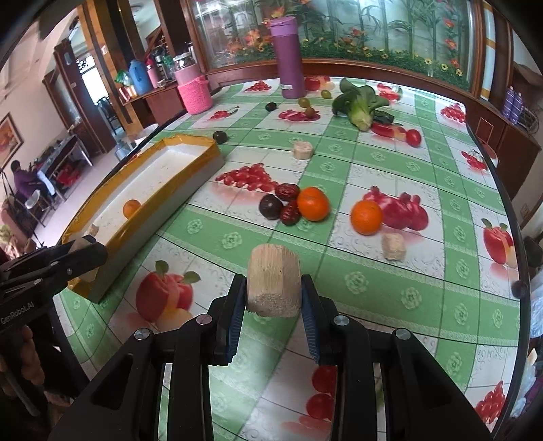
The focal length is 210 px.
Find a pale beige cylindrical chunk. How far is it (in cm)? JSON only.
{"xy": [274, 285], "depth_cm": 9.9}
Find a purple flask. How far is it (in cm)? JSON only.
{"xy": [288, 58], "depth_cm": 36.7}
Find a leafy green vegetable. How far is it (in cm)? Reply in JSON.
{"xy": [360, 102], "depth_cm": 30.5}
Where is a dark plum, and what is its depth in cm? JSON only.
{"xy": [270, 207], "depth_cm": 22.1}
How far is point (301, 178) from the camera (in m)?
0.265
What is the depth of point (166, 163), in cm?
35.8
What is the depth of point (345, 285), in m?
0.175
